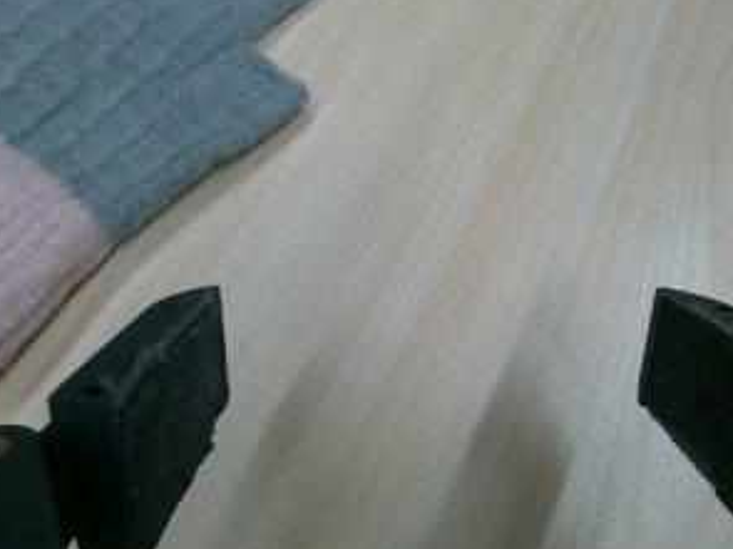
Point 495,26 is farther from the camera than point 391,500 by 0.054 m.
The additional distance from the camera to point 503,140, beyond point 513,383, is 0.027 m.
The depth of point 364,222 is 0.141 m.
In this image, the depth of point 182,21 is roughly 0.169 m.
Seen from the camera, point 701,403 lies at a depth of 0.080 m.
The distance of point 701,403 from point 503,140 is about 0.093 m.
